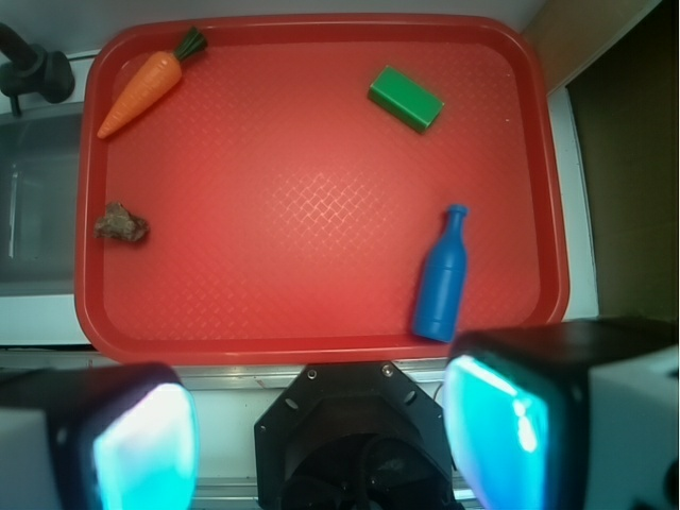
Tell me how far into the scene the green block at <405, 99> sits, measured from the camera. ~31cm
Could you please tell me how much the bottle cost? I'm sorry, but I can't tell its price from a photo.
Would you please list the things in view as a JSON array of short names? ["red tray", "carrot", "green block", "blue bottle", "small brownish-grey lump", "grey sink", "dark faucet", "gripper"]
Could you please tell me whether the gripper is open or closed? It's open.
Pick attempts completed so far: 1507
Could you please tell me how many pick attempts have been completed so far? 1507 pick attempts
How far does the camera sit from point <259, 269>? ~31cm
